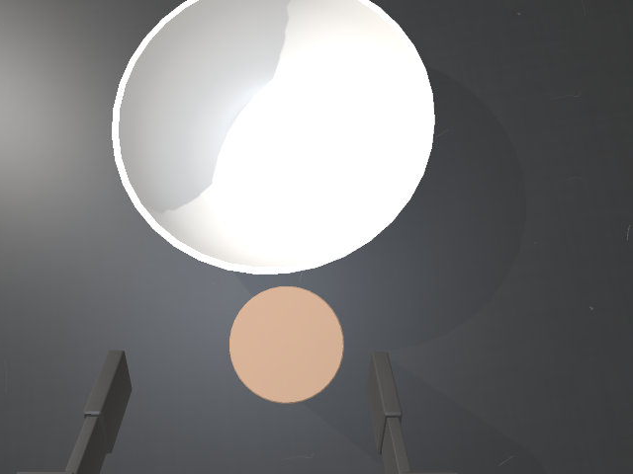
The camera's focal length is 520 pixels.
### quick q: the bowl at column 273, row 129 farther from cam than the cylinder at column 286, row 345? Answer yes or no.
yes

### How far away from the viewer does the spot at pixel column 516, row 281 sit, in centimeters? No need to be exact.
about 26 cm

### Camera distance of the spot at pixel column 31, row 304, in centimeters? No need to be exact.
about 26 cm

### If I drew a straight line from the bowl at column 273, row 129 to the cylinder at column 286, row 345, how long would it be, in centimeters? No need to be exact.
about 13 cm

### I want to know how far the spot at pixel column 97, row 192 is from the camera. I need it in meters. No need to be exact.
about 0.27 m

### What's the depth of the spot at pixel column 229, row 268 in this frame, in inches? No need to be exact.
about 9 in

